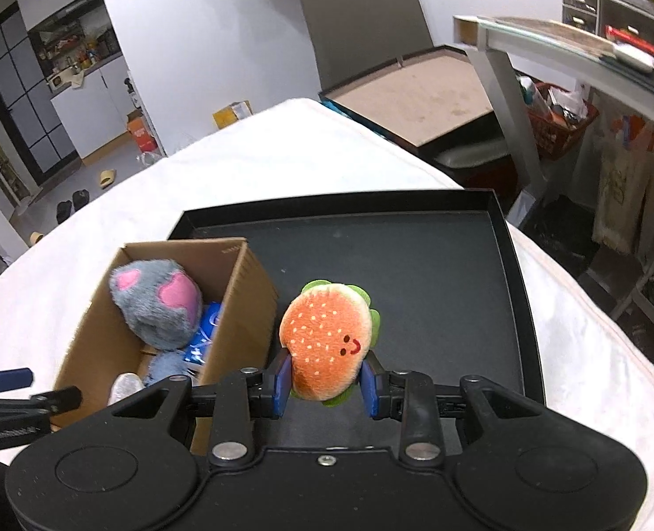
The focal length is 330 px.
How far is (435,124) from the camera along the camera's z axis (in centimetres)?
55.7

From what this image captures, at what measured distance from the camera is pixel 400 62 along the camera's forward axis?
71.4 cm

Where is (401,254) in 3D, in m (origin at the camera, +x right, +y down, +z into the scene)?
(0.081, -0.012, 0.353)

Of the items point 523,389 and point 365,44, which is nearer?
point 523,389

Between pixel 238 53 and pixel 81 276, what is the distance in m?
1.37

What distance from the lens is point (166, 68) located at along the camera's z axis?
1.21 meters

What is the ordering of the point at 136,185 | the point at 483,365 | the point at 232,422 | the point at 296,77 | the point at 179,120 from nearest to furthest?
1. the point at 232,422
2. the point at 483,365
3. the point at 136,185
4. the point at 179,120
5. the point at 296,77

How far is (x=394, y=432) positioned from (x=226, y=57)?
1.67 metres

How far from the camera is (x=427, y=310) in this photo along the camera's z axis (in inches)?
12.04

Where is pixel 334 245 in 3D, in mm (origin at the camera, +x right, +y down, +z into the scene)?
(8, -24, 380)

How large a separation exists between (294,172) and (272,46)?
4.324ft

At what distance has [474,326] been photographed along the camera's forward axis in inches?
11.23

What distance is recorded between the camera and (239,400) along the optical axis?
78 mm

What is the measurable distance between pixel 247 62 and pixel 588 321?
1.69 m

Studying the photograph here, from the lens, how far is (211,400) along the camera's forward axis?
0.09m

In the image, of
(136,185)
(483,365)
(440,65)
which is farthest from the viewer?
(440,65)

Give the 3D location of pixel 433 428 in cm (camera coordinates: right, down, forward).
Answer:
(2.4, 3.6, 6.4)

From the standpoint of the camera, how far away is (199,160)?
2.054ft

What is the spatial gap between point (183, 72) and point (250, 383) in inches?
64.90

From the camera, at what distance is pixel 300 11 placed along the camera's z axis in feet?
4.30

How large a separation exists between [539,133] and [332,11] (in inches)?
22.99

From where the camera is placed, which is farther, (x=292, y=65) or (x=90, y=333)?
(x=292, y=65)

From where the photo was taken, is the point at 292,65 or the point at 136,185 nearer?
the point at 136,185
